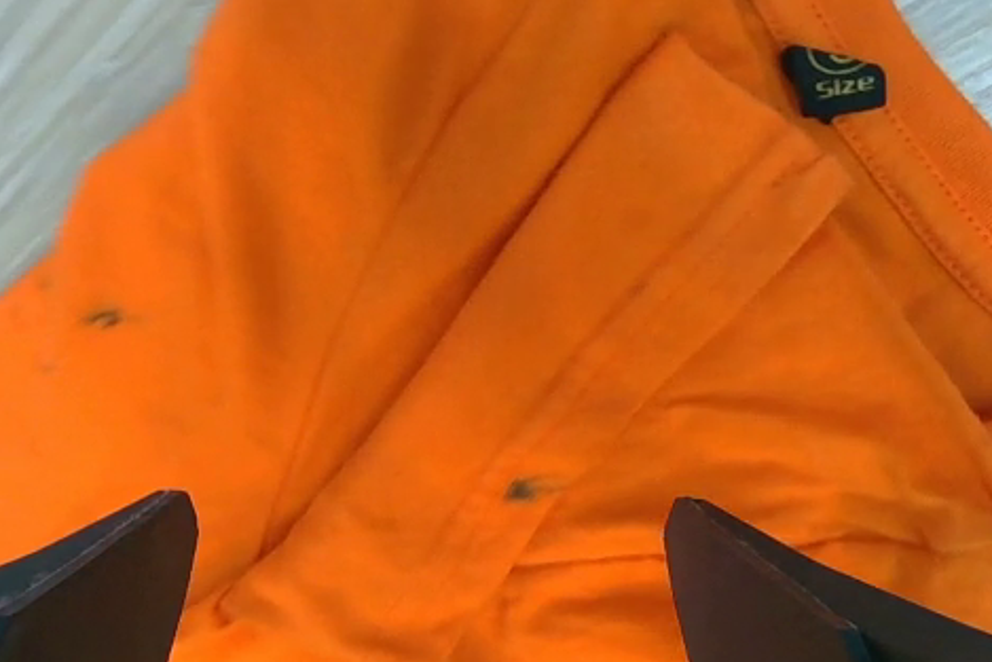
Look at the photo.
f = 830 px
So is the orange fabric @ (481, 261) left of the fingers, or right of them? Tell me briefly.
I'd say right.

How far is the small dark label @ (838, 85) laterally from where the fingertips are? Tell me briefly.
Roughly 83 millimetres right for the small dark label @ (838, 85).

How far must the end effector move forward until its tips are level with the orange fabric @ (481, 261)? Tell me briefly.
Roughly 75 millimetres ahead of the tips.

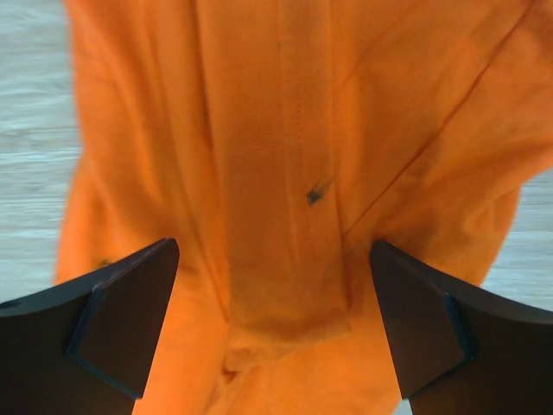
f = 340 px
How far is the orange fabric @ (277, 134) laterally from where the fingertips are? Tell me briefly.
Roughly 3 millimetres right for the orange fabric @ (277, 134).

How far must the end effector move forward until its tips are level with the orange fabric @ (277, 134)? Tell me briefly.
Roughly 25 millimetres ahead of the tips.

